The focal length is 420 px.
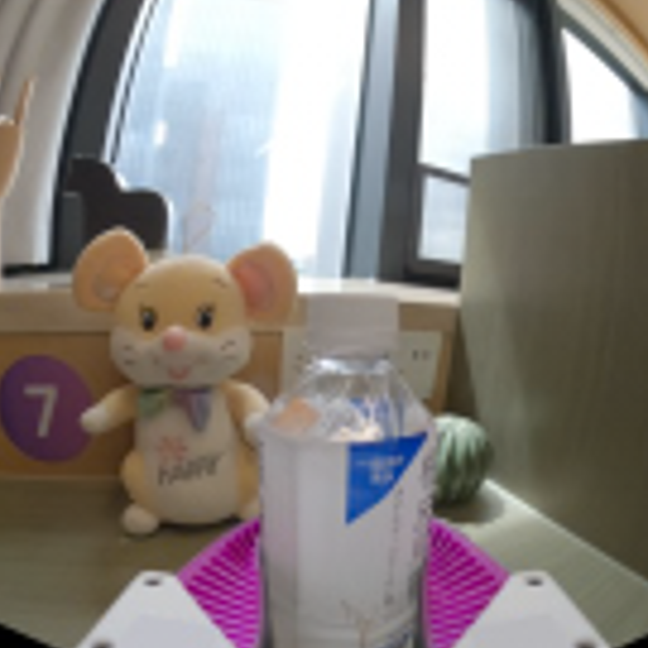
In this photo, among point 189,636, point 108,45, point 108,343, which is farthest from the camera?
point 108,45

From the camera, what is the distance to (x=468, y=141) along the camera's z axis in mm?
1196

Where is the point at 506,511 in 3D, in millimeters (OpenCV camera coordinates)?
(200, 203, 396)

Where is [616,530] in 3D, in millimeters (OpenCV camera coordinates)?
(279, 193, 289)

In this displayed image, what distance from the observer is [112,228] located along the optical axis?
41.6cm

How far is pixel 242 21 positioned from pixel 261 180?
1.590ft

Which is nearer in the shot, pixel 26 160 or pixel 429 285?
pixel 26 160

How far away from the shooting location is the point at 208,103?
0.936 metres

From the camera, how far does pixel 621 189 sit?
0.301 meters

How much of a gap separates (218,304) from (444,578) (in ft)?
0.895

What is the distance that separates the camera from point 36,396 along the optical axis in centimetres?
34.8

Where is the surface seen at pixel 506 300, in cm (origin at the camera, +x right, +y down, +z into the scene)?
(20.7, -3.0, 44.8)

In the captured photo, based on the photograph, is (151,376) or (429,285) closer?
(151,376)

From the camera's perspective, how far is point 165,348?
0.971ft

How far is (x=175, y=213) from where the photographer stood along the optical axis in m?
0.958

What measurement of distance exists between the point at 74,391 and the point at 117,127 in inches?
28.40

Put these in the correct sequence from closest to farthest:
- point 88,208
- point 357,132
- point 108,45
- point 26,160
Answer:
point 88,208
point 26,160
point 108,45
point 357,132

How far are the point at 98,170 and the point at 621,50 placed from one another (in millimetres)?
2490

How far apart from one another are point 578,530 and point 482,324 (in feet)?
0.879

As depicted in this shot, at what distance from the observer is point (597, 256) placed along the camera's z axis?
0.334 m

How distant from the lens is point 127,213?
41.6 cm

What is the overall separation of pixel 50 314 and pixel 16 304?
0.040 metres
